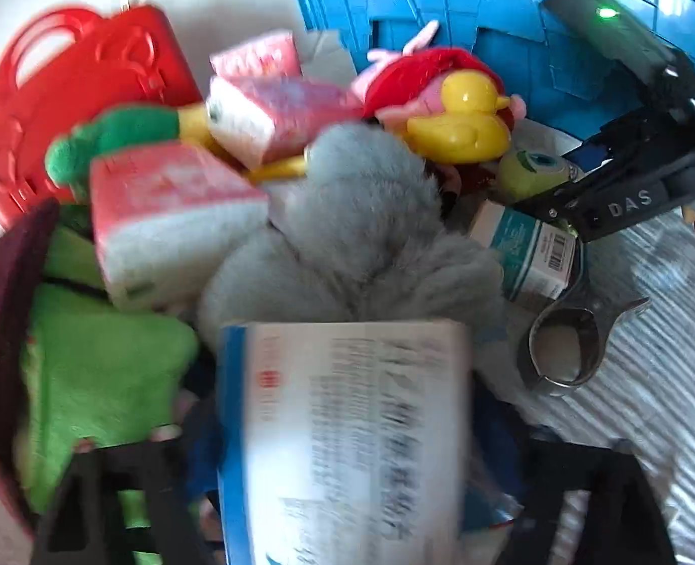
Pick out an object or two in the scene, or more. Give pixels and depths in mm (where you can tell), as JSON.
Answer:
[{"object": "white table", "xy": [222, 3]}, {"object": "small teal-and-white box", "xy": [529, 254], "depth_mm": 132}]

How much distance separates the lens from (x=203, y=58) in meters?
0.394

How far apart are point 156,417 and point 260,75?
0.315 m

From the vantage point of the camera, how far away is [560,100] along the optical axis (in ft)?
0.635

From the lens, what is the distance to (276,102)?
0.583ft

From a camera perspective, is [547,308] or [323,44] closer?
[547,308]

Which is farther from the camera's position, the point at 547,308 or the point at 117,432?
the point at 547,308

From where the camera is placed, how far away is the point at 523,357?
0.131 metres

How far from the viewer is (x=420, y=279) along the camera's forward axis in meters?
0.093

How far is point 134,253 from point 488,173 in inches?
8.31

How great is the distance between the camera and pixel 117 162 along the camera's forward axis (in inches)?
5.64

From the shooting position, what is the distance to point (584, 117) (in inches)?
7.43

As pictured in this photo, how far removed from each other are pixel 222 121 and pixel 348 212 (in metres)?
0.164

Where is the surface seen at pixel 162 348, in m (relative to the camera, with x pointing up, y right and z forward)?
(-0.025, -0.071, 0.101)

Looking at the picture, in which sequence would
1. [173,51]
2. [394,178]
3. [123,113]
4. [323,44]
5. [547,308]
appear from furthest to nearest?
[323,44] > [173,51] > [123,113] > [547,308] > [394,178]

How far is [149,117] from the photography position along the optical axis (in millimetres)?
186

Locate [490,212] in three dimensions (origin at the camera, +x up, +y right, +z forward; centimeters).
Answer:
(3.9, 7.9, 15.4)

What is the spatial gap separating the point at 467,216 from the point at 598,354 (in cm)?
11.9
